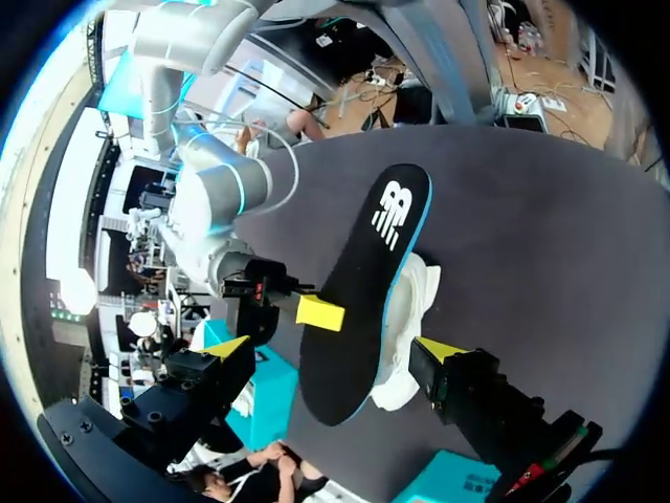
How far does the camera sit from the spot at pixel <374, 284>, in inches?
~6.8 in
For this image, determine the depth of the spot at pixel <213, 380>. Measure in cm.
~6.4 cm
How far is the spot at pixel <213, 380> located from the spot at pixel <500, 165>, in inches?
~18.3 in
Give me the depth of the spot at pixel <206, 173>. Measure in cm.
~28.8 cm
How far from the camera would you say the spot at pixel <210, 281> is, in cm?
~27.6 cm
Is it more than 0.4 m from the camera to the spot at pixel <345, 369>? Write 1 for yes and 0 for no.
0
